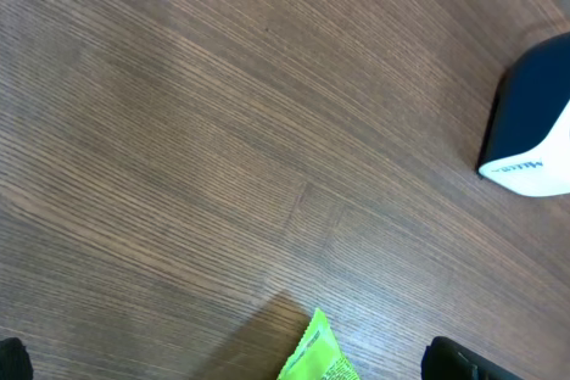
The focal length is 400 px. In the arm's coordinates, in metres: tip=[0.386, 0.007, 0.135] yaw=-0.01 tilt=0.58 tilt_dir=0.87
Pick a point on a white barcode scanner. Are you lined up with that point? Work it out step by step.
White barcode scanner: at (548, 156)
Spot straight below the gripper: (130, 271)
Error right in the picture ~ 0.298 m
Error up in the picture ~ 0.079 m
Picture right, in the arm's axes = (cos(yaw), sin(yaw)) = (cos(-0.01), sin(-0.01)) = (1.000, -0.010)
Picture up, in the arm's axes = (-sin(yaw), cos(yaw)) = (0.010, 1.000)
Move = error right * picture right + error up * picture up = 0.298 * (1.000, -0.010) + 0.079 * (0.010, 1.000) = (0.299, 0.076) m
Goal = tip + move = (0.386, 0.007) + (0.299, 0.076) = (0.685, 0.083) m
Distance to move = sqrt(0.299**2 + 0.076**2) = 0.309 m
Lined up (within 0.02 m)? 0.309 >= 0.02, so no
